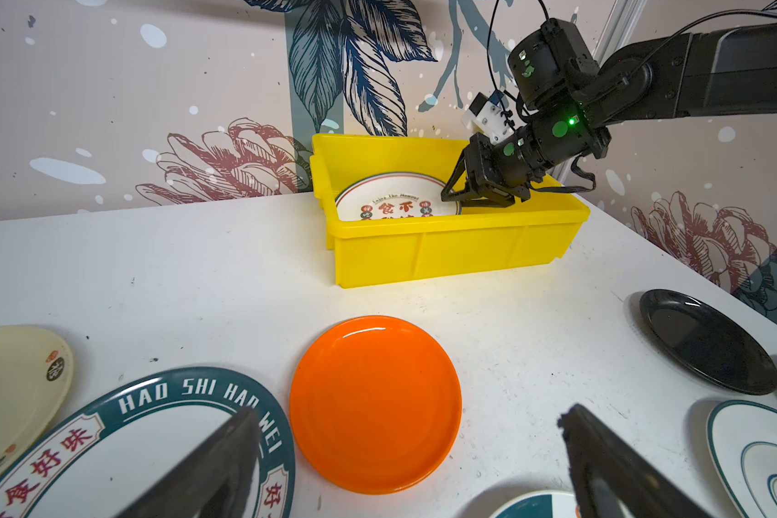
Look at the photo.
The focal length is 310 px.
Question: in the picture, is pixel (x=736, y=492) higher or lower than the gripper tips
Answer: lower

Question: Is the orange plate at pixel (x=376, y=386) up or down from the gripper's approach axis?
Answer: down

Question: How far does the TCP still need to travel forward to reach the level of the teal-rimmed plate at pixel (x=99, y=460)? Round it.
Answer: roughly 0.07 metres

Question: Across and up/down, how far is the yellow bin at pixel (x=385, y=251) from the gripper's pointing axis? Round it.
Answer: left 0.03 metres; down 0.08 metres

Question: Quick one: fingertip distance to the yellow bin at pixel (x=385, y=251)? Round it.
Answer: roughly 0.27 metres

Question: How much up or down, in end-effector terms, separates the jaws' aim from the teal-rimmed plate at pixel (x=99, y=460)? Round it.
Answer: down 0.14 metres

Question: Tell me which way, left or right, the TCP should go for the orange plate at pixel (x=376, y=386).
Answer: left

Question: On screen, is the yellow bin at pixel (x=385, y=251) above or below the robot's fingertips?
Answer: above

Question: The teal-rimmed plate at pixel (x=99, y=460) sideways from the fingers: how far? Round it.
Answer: left 0.22 metres

